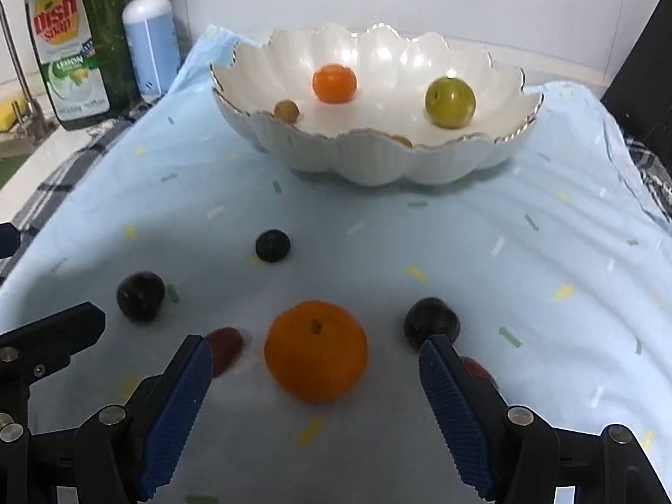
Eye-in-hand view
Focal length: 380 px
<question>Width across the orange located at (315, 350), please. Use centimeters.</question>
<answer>about 4.6 cm</answer>
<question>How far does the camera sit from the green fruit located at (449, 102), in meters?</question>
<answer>about 0.305 m</answer>
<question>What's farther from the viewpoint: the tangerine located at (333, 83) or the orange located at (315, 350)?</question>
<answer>the tangerine</answer>
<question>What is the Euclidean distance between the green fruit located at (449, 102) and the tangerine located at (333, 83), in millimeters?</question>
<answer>about 116 mm</answer>
